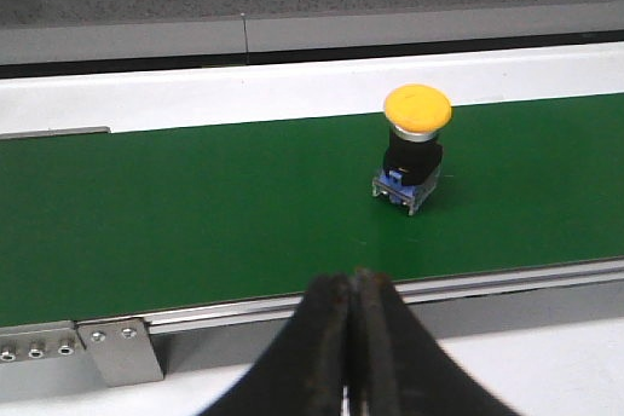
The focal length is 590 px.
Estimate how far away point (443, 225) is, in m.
0.36
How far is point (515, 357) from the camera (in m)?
0.38
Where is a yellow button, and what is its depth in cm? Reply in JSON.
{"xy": [417, 108], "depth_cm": 32.2}
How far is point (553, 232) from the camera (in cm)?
36.2
